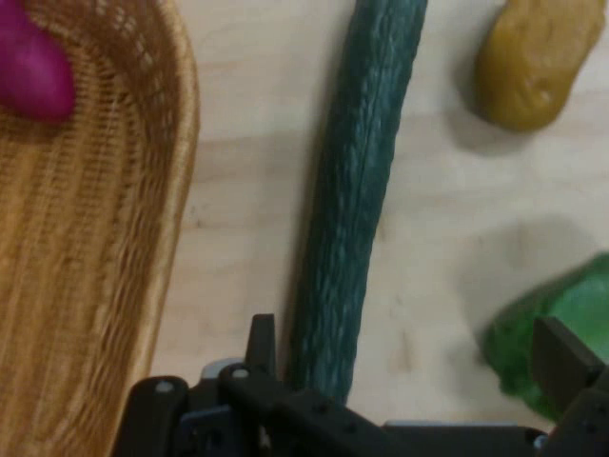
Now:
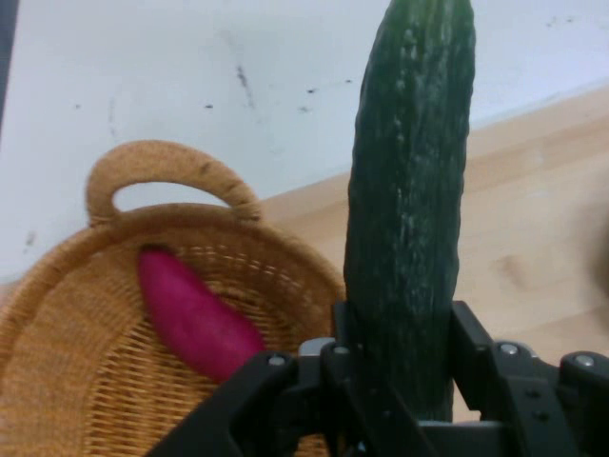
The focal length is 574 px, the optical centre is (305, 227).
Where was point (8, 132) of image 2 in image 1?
out of view
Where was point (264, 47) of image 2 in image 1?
out of view
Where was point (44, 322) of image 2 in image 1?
out of view
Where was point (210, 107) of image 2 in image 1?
out of view
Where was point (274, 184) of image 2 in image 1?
out of view
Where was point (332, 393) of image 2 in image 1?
on the gripper
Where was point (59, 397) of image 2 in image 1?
out of view
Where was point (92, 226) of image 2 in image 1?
out of view
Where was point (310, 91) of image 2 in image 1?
out of view
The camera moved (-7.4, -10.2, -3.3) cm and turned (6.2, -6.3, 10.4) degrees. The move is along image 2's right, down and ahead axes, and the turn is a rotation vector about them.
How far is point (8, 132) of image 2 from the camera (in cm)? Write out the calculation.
Match in image 1: out of view, so can't triangulate
Depth by eye ~ 48.4 cm
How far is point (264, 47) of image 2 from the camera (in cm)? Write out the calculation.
Match in image 1: out of view, so can't triangulate
Depth by eye ~ 46.7 cm
